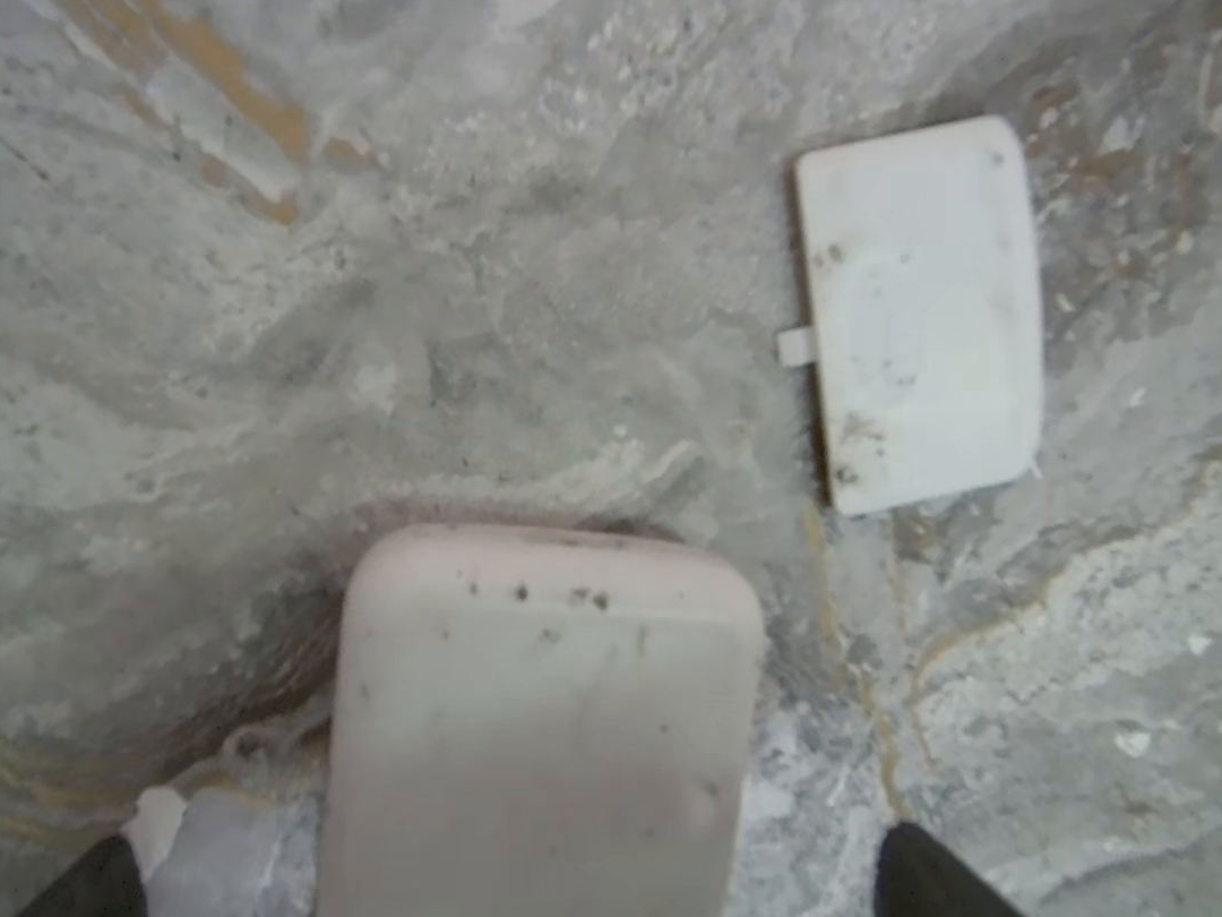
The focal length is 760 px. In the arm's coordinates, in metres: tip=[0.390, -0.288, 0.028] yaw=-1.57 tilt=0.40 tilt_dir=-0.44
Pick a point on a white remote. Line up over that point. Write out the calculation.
White remote: pixel (536, 737)
Where the gripper would land: (498, 880)
Gap right in the image: about 0.004 m
Gap up in the image: about 0.017 m
Image right, in the arm's axes = (cos(yaw), sin(yaw)) = (cos(-1.57), sin(-1.57)) = (0.001, -1.000)
Image up, in the arm's axes = (-sin(yaw), cos(yaw)) = (1.000, 0.001)
Move = gap right * image right + gap up * image up = 0.004 * (0.001, -1.000) + 0.017 * (1.000, 0.001) = (0.017, -0.004) m
Goal = tip + move = (0.390, -0.288) + (0.017, -0.004) = (0.407, -0.292) m
Length of the move = sqrt(0.017^2 + (-0.004)^2) = 0.017 m
Lined up before the move (within 0.02 m)? 0.017 < 0.02, so yes
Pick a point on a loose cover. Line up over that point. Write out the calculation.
Loose cover: pixel (915, 313)
Where the gripper would land: (498, 880)
Gap right in the image: about 0.061 m
Gap up in the image: about 0.065 m
Image right, in the arm's axes = (cos(yaw), sin(yaw)) = (cos(-1.57), sin(-1.57)) = (0.001, -1.000)
Image up, in the arm's axes = (-sin(yaw), cos(yaw)) = (1.000, 0.001)
Move = gap right * image right + gap up * image up = 0.061 * (0.001, -1.000) + 0.065 * (1.000, 0.001) = (0.065, -0.061) m
Goal = tip + move = (0.390, -0.288) + (0.065, -0.061) = (0.455, -0.349) m
Length of the move = sqrt(0.065^2 + (-0.061)^2) = 0.089 m
Lined up before the move (within 0.02 m)? 0.089 >= 0.02, so no
